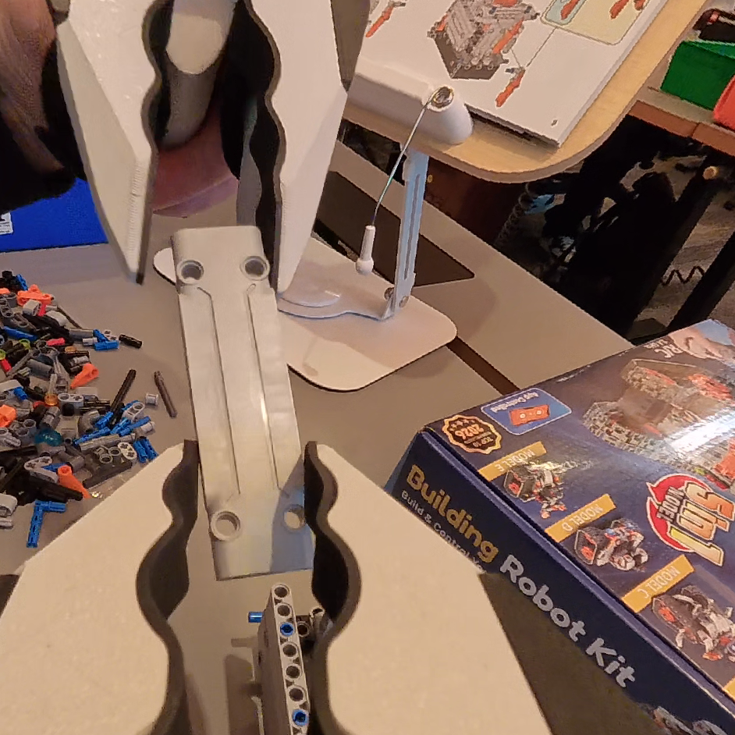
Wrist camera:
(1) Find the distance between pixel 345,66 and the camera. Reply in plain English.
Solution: Pixel 345,66 lies at roughly 20.1 cm from the camera.
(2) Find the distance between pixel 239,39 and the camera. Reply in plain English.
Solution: Pixel 239,39 lies at roughly 20.1 cm from the camera.
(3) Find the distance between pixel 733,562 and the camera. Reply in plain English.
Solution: Pixel 733,562 lies at roughly 31.4 cm from the camera.
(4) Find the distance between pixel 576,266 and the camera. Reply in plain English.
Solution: Pixel 576,266 lies at roughly 240.1 cm from the camera.
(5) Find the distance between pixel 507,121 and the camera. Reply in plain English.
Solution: Pixel 507,121 lies at roughly 38.3 cm from the camera.
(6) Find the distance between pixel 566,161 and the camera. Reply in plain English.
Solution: Pixel 566,161 lies at roughly 38.1 cm from the camera.
